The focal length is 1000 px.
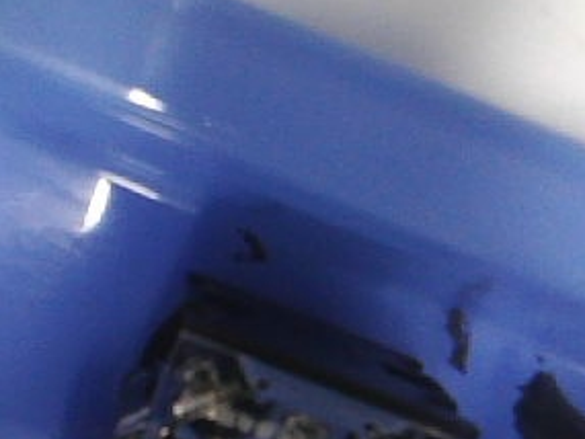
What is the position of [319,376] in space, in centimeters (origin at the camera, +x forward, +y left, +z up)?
(10.5, -0.3, -1.6)

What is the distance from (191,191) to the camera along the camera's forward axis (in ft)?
0.414

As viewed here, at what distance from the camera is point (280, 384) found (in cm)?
10.4

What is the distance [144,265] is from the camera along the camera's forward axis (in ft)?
0.420

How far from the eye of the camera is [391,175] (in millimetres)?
102

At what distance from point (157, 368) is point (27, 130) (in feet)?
0.123

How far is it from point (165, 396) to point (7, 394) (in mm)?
37

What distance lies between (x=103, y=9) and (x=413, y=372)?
0.188 feet

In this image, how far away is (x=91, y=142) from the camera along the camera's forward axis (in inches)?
4.87

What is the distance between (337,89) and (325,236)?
0.100 feet

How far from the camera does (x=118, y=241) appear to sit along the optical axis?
0.127 metres

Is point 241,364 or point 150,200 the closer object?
point 241,364

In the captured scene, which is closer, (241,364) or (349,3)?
(241,364)

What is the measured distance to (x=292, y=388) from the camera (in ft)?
0.342

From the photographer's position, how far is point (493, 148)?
0.102 m

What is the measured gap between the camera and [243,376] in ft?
0.340

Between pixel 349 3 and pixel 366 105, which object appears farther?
pixel 349 3

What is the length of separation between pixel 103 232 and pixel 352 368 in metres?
0.038

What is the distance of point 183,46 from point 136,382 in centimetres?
3.7

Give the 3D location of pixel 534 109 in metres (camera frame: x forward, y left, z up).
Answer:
(0.132, -0.030, 0.014)

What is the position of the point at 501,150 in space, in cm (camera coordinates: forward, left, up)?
(10.2, -2.0, 0.7)
